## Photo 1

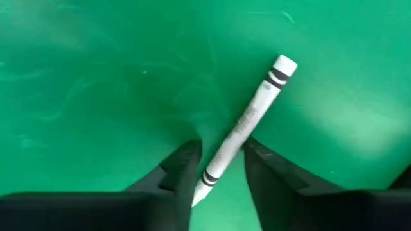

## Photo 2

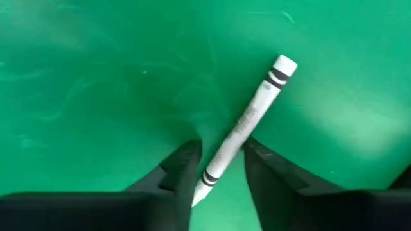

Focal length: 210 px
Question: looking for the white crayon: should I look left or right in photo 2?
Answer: Right

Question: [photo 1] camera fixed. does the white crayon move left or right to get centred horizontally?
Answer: Left

